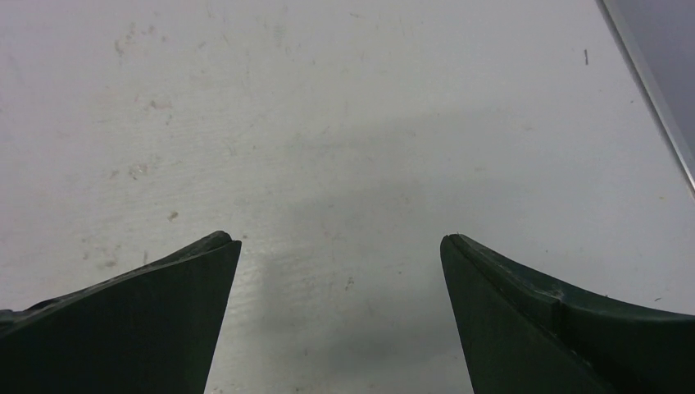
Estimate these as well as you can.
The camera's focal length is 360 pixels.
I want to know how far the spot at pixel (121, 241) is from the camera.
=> 7.8 in from the camera.
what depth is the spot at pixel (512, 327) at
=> I'd say 3.5 in.
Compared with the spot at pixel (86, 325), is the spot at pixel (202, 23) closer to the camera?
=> No.
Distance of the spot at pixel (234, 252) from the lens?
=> Maybe 6.1 in.
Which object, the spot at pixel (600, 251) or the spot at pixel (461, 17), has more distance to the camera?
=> It's the spot at pixel (461, 17).
